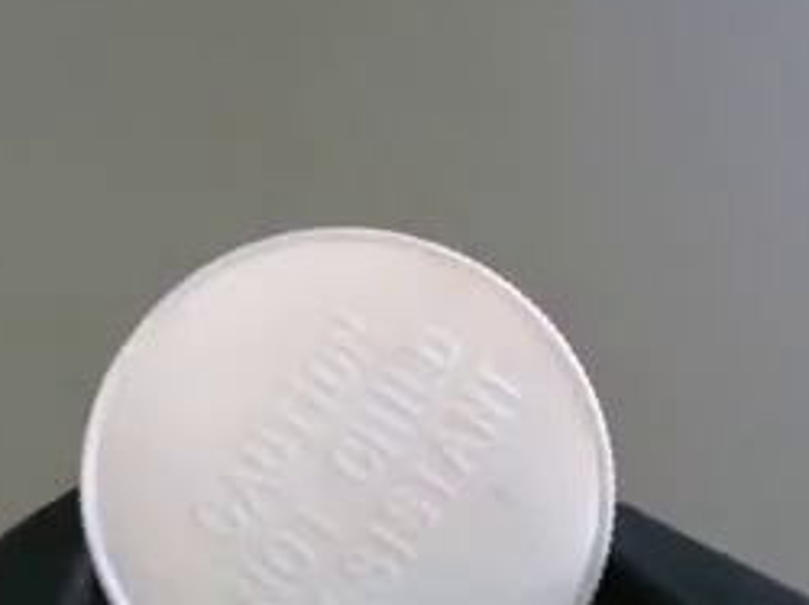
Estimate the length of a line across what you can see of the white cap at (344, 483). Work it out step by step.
True size ≈ 4.4 cm
Endpoints: (82, 483), (613, 483)
Size in pixels = 613 - 82 = 531 px
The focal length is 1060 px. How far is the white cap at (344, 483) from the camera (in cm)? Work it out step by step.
Distance = focal length × true size / size in pixels = 1060 × 4.4 / 531 = 8.8 cm
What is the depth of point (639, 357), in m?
0.168
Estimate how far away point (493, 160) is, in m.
0.182
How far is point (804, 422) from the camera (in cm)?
16.2
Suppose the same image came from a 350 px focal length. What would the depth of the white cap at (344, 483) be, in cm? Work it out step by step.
Distance = focal length × true size / size in pixels = 350 × 4.4 / 531 = 2.9 cm
